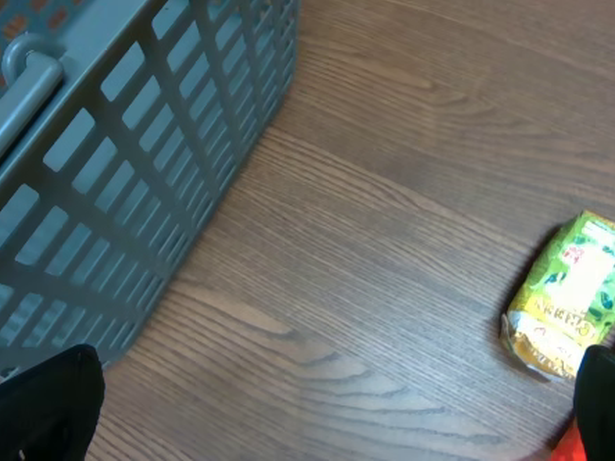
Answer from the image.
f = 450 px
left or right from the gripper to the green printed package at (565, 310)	Right.
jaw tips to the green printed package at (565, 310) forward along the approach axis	209 mm.
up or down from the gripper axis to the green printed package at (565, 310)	Down.
